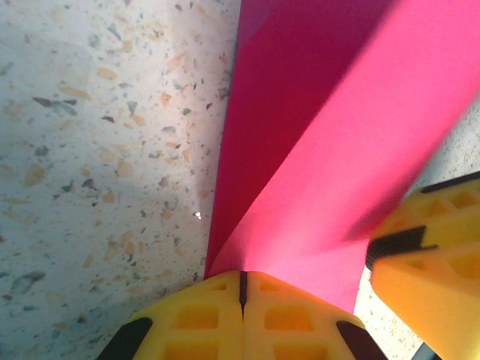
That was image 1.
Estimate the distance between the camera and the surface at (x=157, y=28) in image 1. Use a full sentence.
The estimated depth of the surface at (x=157, y=28) in image 1 from the camera is 0.061 metres.
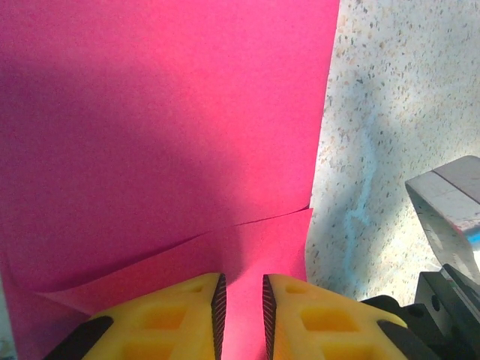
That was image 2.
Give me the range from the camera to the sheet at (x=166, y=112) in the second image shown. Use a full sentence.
The sheet at (x=166, y=112) in the second image shown sits 0.069 metres from the camera.
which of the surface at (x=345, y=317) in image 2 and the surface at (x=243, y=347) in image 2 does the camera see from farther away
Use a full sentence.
Ranking the surface at (x=345, y=317) in image 2 and the surface at (x=243, y=347) in image 2 by depth, the farther comes out as the surface at (x=243, y=347) in image 2.
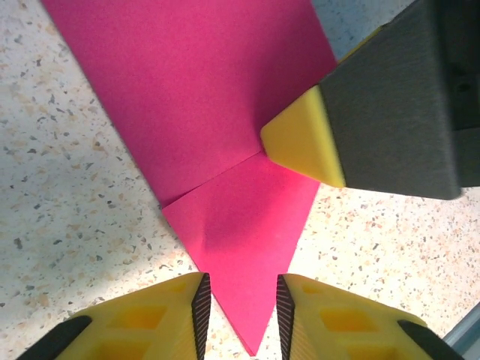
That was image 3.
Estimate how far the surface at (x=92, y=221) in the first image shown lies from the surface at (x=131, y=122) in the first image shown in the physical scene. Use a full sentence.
Going straight from the surface at (x=131, y=122) in the first image shown to the surface at (x=92, y=221) in the first image shown covers 0.023 metres.
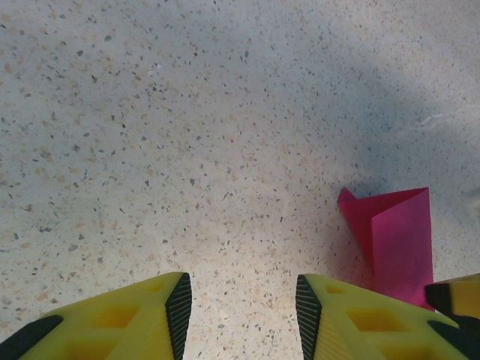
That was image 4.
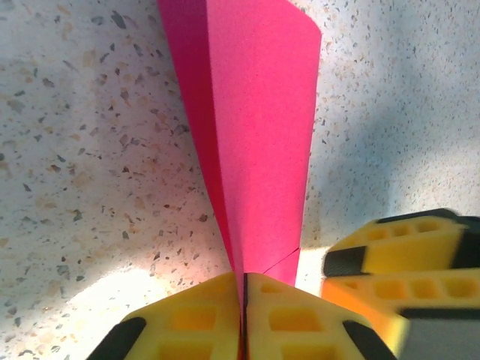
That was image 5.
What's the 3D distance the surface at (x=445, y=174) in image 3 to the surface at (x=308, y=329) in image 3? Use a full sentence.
The distance of the surface at (x=445, y=174) in image 3 from the surface at (x=308, y=329) in image 3 is about 0.060 metres.
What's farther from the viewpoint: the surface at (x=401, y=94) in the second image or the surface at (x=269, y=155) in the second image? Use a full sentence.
Comparing how far the surface at (x=401, y=94) in the second image and the surface at (x=269, y=155) in the second image are from the camera, the farther is the surface at (x=401, y=94) in the second image.
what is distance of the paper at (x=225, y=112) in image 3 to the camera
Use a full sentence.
Measured from the camera, the paper at (x=225, y=112) in image 3 is 0.141 metres away.
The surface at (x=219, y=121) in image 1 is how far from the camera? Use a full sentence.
Seen from the camera, the surface at (x=219, y=121) in image 1 lies at a depth of 0.076 metres.
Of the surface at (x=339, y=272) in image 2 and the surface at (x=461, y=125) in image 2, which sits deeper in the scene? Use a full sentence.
Of the surface at (x=339, y=272) in image 2 and the surface at (x=461, y=125) in image 2, the one with the larger depth is the surface at (x=461, y=125) in image 2.
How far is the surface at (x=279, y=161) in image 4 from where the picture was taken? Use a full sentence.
The surface at (x=279, y=161) in image 4 is at a depth of 0.220 metres.
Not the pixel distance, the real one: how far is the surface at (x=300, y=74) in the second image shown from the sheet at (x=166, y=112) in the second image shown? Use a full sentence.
Measured in 3D, the distance from the surface at (x=300, y=74) in the second image shown to the sheet at (x=166, y=112) in the second image shown is 0.051 metres.
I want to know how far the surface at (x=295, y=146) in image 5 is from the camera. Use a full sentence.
Along the camera's viewing axis, the surface at (x=295, y=146) in image 5 is 0.141 metres out.
